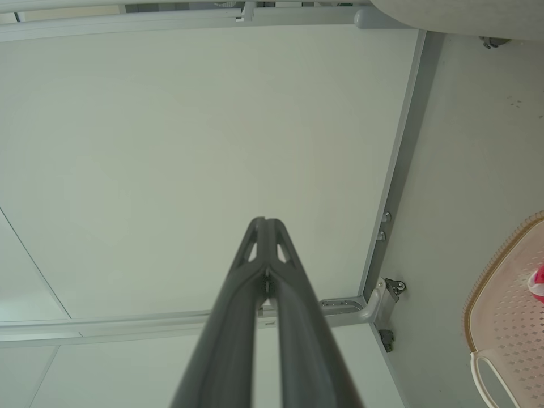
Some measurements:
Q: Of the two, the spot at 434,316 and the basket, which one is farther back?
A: the spot at 434,316
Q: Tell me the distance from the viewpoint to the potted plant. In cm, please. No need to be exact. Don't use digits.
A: not in frame
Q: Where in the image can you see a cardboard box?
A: not in the image
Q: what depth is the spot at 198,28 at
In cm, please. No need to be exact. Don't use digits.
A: sixty centimetres
